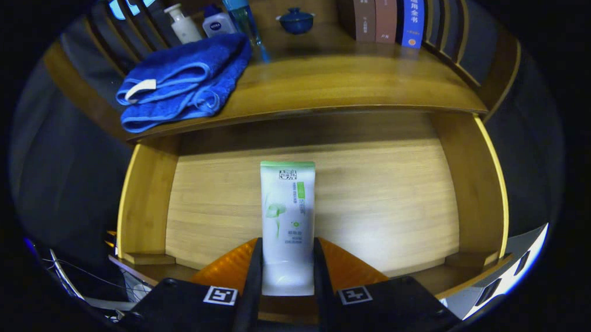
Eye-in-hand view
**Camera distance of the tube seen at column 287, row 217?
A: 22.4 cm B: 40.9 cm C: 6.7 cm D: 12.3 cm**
D

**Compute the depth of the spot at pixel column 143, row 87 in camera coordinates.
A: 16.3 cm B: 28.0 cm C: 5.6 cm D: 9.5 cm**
A

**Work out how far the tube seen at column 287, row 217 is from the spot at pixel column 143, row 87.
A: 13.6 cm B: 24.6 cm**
B

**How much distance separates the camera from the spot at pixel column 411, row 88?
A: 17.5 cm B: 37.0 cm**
A

